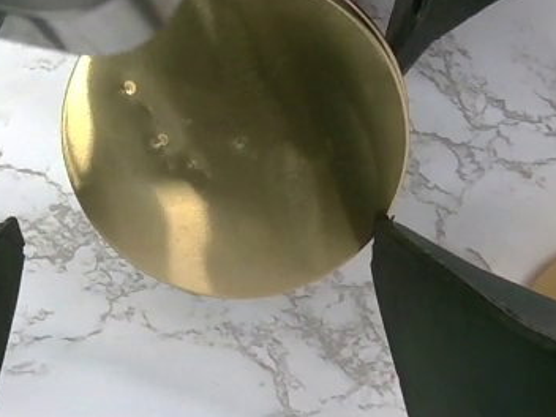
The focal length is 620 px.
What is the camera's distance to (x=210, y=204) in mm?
147

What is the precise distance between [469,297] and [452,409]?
21 mm

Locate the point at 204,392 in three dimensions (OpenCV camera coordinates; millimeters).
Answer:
(-31, 76, 262)

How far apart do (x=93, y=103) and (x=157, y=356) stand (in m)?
0.143

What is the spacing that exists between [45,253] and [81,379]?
0.061 metres

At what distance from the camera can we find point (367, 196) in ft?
0.478

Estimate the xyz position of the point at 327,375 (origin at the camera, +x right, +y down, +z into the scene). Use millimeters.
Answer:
(19, 66, 258)

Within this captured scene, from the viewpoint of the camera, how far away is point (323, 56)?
5.30 inches

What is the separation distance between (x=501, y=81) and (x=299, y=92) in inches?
3.84

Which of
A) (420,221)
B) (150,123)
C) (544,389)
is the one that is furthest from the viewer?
(420,221)

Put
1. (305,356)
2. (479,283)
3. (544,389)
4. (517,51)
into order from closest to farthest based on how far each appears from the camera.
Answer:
(544,389)
(479,283)
(517,51)
(305,356)

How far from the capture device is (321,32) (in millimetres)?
133

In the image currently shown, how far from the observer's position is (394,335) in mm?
143

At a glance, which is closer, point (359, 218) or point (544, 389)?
point (544, 389)

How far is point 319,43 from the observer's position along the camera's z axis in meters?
0.134

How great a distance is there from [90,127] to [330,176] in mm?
57

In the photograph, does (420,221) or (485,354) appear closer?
(485,354)

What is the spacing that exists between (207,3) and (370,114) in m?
0.043

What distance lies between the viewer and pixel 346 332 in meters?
0.249

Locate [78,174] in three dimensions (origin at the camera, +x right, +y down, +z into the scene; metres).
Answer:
(-0.048, -0.008, 0.145)

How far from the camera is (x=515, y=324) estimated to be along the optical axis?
0.306 feet

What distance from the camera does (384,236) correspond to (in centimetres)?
14.8

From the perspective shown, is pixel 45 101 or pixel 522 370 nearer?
pixel 522 370
